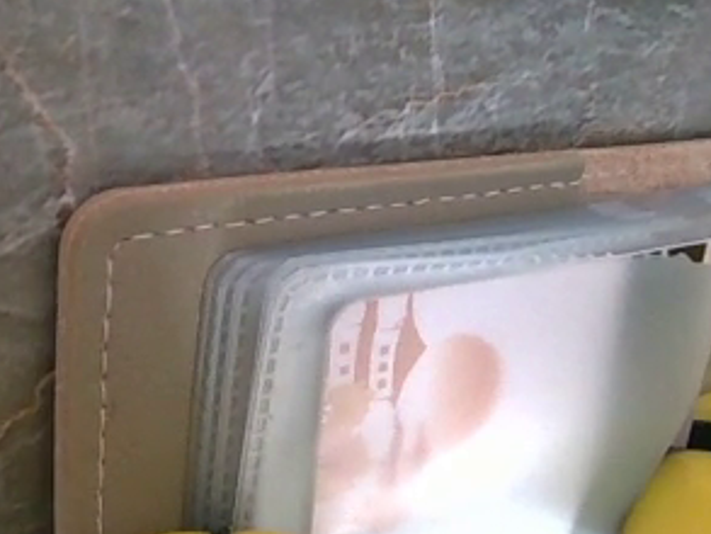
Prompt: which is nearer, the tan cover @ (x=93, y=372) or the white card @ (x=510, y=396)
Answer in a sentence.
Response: The tan cover sits closer.

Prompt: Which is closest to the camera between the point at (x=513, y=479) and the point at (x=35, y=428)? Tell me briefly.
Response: Should be the point at (x=35, y=428).

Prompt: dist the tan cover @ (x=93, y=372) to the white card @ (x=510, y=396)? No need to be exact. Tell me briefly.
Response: About 45mm apart.

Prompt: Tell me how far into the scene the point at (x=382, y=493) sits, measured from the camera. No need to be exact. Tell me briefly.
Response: Close to 99mm.

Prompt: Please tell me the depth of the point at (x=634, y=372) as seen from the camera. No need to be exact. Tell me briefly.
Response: Estimated at 115mm.

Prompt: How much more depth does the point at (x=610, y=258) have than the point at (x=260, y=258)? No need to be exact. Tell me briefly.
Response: 22mm, approximately.

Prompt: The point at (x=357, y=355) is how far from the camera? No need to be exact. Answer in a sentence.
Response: That's 90mm.

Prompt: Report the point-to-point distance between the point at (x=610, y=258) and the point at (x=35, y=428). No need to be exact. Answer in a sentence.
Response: I'd say 61mm.

